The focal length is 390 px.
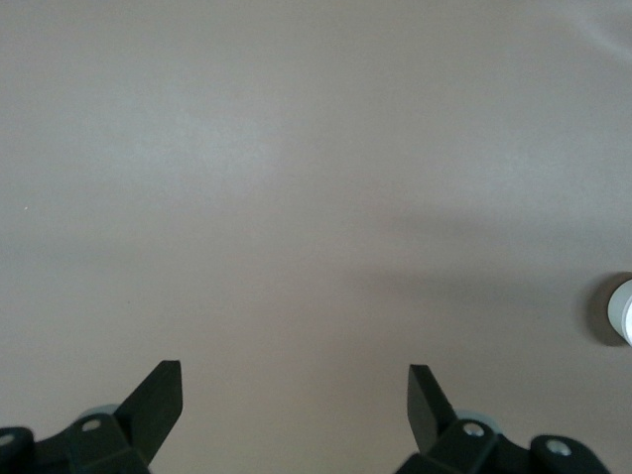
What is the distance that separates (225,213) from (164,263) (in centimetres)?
12.4

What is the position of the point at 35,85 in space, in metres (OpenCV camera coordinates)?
(-0.408, -0.220, 0.561)

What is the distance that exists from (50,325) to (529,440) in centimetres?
79.0

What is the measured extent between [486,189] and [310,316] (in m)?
0.33

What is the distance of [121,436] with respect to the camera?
0.328 ft

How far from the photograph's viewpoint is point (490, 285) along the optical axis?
0.58 m

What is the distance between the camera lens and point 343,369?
60.4 centimetres

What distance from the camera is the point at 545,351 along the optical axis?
23.24 inches

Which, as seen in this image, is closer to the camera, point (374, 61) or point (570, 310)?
point (374, 61)

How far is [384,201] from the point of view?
567 mm

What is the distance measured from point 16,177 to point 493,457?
70.8cm

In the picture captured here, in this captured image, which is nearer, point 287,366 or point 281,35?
point 281,35

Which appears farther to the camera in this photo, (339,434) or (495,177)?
(339,434)

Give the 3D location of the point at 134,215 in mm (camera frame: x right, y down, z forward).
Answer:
(-274, -32, 581)

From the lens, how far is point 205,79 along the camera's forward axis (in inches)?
21.74

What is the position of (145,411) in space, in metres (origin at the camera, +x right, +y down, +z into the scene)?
(-0.053, 0.054, 0.119)

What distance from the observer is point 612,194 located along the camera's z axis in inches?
21.87

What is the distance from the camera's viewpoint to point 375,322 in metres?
0.59

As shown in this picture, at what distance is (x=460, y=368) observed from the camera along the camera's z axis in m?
0.60

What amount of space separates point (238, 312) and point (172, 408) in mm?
462

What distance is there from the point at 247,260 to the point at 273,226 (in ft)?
0.21
